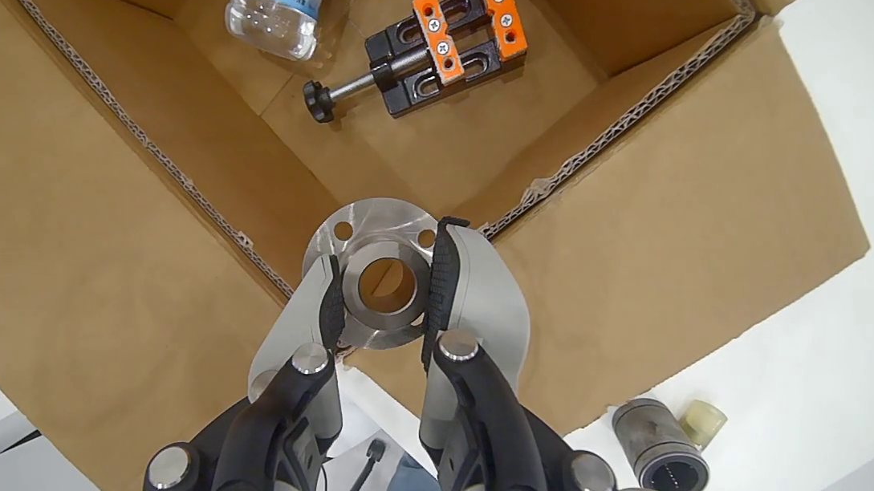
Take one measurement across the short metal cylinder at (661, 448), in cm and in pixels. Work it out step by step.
Physical size ≈ 5.0 cm
Edges: (631, 466), (686, 435)
Size in pixels = √((686 − 631)² + (466 − 435)²) = 63 px
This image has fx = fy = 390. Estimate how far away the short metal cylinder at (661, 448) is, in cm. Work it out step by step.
Depth = focal length × physical size ÷ size in pixels = 390 × 5.0 ÷ 63 = 31.0 cm
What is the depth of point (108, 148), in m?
0.19
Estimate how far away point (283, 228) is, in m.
0.24
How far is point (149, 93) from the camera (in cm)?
22.8
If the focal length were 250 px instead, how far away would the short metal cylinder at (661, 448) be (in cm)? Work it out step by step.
Depth = focal length × physical size ÷ size in pixels = 250 × 5.0 ÷ 63 = 19.8 cm
